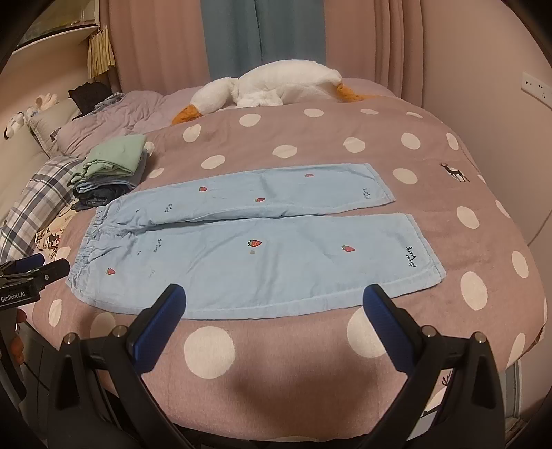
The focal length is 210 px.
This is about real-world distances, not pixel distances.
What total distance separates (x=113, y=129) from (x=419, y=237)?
4.269 feet

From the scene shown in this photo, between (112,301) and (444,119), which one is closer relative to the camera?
(112,301)

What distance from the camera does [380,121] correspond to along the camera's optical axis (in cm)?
57.1

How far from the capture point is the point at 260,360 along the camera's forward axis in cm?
21.1

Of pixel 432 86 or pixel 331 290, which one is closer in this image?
pixel 331 290

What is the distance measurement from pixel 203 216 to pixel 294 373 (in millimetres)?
293

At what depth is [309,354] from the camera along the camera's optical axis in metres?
0.212

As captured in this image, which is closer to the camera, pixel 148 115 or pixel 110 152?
pixel 110 152

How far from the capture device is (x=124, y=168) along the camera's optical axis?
456mm

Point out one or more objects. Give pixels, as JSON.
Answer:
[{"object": "wall socket", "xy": [535, 89]}]

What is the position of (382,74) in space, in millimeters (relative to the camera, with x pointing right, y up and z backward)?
(699, 1003, -1010)

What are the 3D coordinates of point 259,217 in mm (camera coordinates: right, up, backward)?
(-30, 14, -374)

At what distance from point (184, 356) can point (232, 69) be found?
1464mm

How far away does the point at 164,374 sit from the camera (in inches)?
7.54

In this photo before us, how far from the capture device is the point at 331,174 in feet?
1.517

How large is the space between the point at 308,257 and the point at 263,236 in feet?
0.272

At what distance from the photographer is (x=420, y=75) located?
3.036ft

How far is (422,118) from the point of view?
0.571 metres
